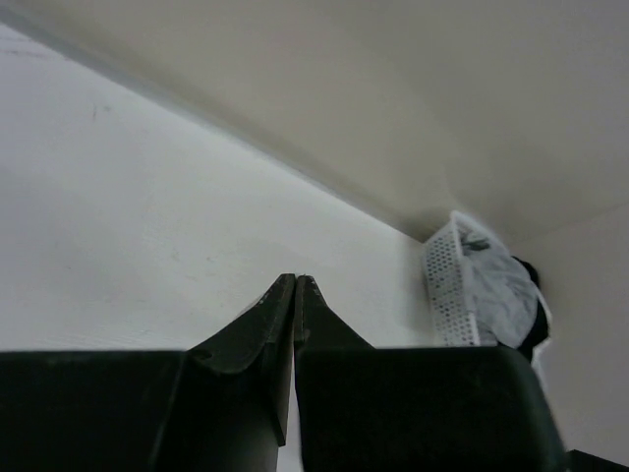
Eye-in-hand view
The distance from the camera to the spot at (253, 267) is 51.9 cm.
In this photo, of the spot at (65, 241) and the spot at (415, 145), the more distant one is the spot at (415, 145).
A straight line from the spot at (65, 241) to the spot at (253, 267) would be 22.2 cm long.
The spot at (225, 148) lies at roughly 56.6 cm from the camera.
